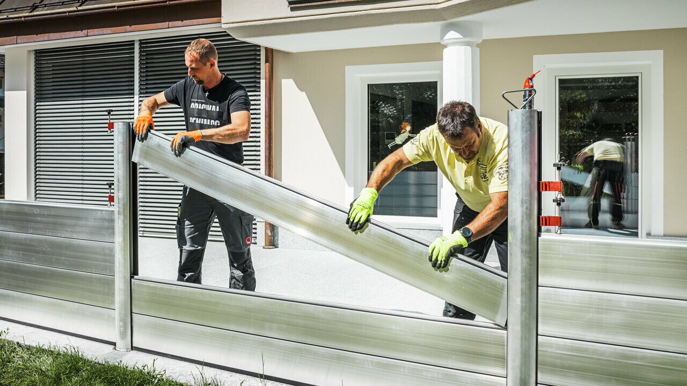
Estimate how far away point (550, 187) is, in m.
2.381
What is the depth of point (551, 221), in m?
2.346
